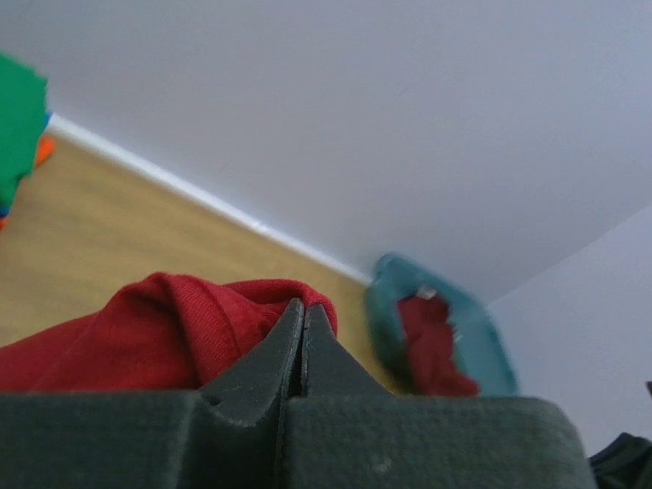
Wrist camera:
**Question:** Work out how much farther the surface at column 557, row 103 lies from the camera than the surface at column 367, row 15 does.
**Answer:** 12.0 centimetres

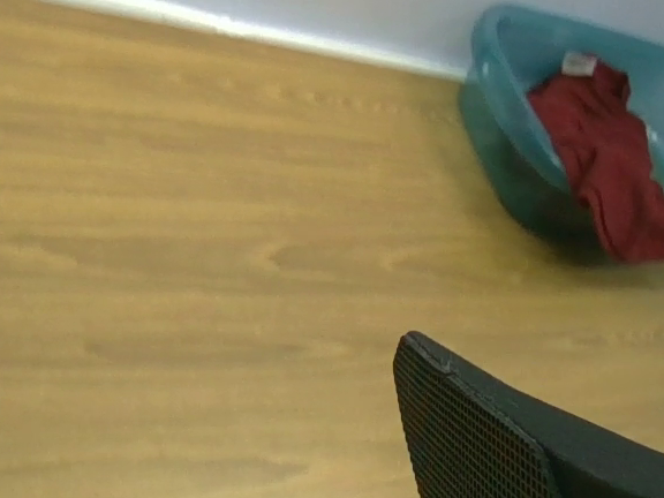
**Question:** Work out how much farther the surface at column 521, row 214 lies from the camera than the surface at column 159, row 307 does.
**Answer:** 24.8 centimetres

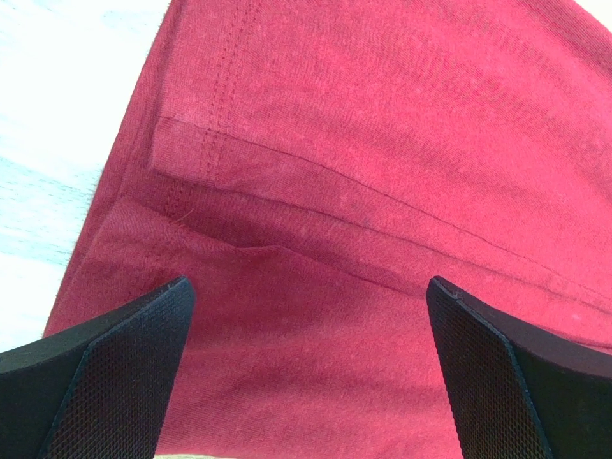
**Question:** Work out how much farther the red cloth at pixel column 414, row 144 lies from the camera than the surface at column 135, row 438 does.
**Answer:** 8.1 centimetres

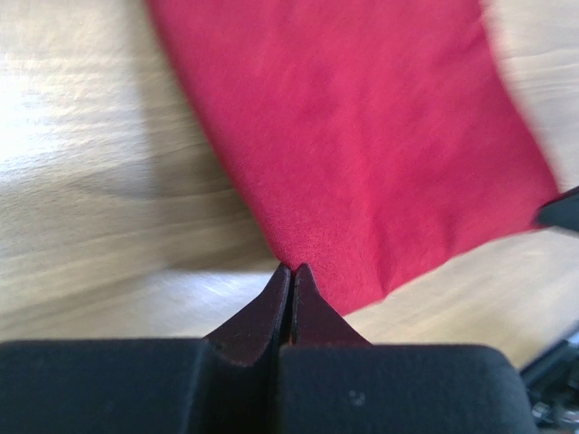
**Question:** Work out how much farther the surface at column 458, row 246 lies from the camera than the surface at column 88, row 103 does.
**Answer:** 11.0 centimetres

